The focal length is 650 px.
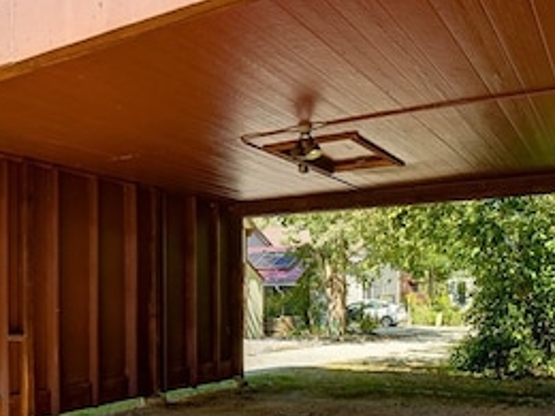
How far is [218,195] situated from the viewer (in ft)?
29.0

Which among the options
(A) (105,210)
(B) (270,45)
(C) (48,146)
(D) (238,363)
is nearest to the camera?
(B) (270,45)

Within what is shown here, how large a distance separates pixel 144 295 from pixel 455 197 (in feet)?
13.2

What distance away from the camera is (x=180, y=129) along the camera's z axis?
5530 mm

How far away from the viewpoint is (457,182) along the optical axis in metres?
8.04

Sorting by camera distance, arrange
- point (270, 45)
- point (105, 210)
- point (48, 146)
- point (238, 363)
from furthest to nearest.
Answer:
point (238, 363) → point (105, 210) → point (48, 146) → point (270, 45)

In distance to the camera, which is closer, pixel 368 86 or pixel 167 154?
pixel 368 86

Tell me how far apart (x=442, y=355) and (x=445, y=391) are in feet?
17.9

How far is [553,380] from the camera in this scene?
9.65 metres

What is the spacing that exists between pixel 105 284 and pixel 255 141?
2.71 meters

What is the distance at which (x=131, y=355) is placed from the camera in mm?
7503

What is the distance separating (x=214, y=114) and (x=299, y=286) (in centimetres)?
1583

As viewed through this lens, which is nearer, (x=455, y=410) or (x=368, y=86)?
(x=368, y=86)

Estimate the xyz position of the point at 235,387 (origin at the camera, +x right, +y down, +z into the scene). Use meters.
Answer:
(-0.59, 2.52, 8.92)

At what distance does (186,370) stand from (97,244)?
2.32 m

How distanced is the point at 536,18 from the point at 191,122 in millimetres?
2700

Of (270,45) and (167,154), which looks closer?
(270,45)

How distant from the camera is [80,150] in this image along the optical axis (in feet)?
20.4

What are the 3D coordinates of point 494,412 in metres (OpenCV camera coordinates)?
(2.29, 2.19, 6.86)

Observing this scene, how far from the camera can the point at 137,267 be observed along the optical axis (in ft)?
25.4

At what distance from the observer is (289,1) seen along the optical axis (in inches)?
130

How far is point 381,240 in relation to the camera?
16.3 m

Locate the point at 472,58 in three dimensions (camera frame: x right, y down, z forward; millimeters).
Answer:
(1145, -861, 4094)
